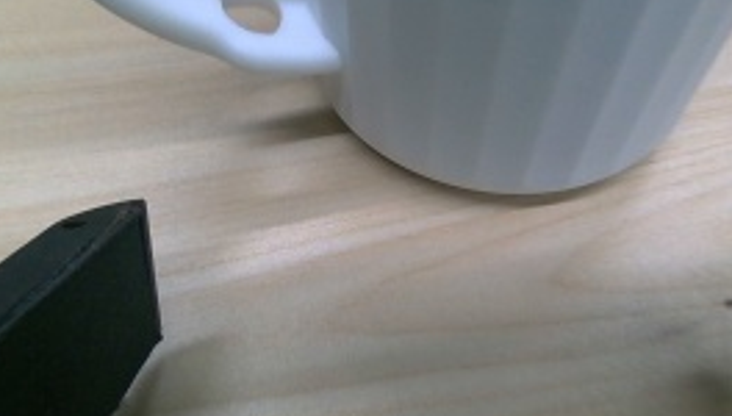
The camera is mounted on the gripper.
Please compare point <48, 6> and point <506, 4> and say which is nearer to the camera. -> point <506, 4>
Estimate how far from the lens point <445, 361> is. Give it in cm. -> 10.9
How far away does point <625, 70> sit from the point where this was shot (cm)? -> 9.5
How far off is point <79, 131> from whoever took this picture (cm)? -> 14.0
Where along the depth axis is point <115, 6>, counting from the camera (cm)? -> 9.9
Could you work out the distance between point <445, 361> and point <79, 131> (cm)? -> 9.7
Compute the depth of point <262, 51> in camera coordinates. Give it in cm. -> 11.1
